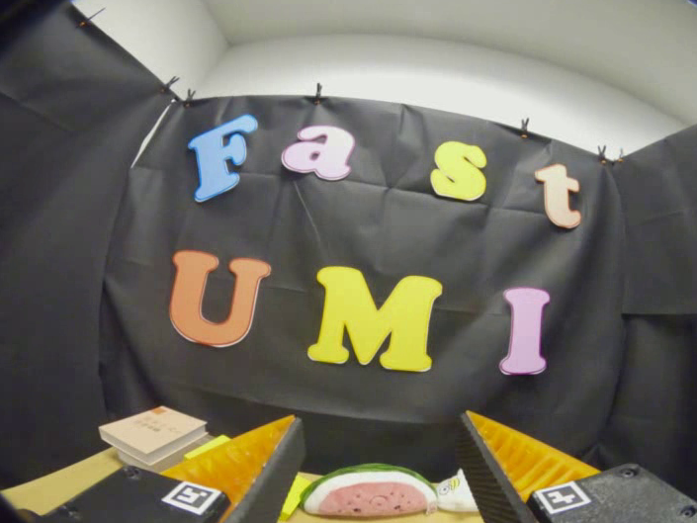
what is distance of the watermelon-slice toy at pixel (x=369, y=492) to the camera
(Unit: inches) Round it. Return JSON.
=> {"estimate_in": 19}
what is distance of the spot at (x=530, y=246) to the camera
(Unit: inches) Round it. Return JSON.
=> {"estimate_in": 36}
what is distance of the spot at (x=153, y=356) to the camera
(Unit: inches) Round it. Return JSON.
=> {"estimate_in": 33}
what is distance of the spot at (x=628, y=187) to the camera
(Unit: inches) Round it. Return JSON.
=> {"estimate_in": 34}
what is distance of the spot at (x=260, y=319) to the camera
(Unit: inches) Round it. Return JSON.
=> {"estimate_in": 35}
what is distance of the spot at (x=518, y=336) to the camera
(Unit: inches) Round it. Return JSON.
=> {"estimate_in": 32}
